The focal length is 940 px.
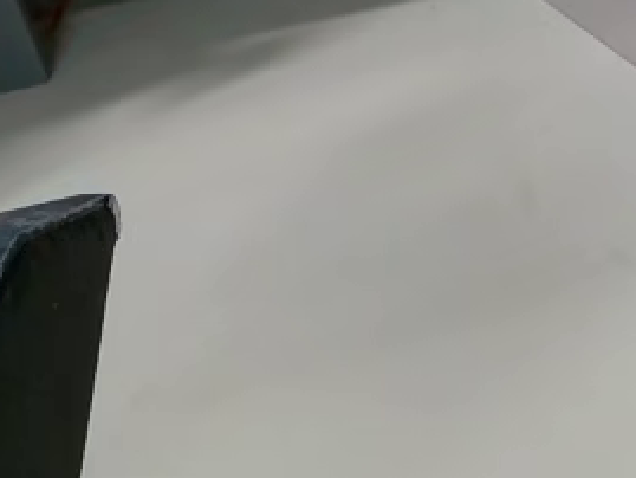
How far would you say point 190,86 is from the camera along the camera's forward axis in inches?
16.94

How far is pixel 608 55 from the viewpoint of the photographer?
406 mm

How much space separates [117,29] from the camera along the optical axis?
468 mm

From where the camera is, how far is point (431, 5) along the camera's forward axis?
0.449 m

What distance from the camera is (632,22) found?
41.9 centimetres

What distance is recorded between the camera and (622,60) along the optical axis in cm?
40.2

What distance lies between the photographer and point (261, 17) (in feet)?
1.510

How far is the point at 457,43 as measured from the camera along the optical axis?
42.7 cm
